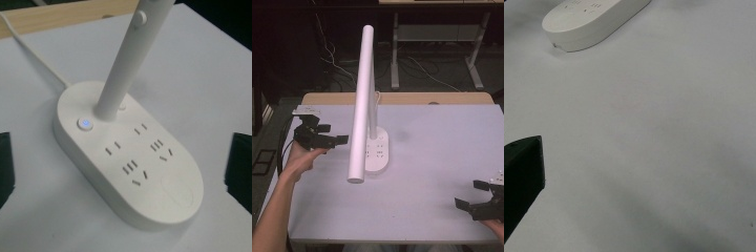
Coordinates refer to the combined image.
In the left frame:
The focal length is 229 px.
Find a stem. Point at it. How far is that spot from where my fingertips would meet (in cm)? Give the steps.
Where the fingertips would meet: pixel (118, 141), depth ≈ 11.4 cm
Stem: pixel (123, 63), depth ≈ 18.4 cm
Forward = object depth - fingertip depth = 18.4 - 11.4 = 7.0 cm
Right of the fingertips ≈ 1.0 cm
Down from the fingertips ≈ -5.8 cm
Distance = √(forward² + right² + down²) = √(7.0² + 1.0² + (-5.8)²) = 9.1 cm
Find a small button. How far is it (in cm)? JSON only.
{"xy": [84, 125], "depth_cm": 22.4}
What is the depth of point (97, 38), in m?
0.38
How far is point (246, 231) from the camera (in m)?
0.24
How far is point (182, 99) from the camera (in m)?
0.35
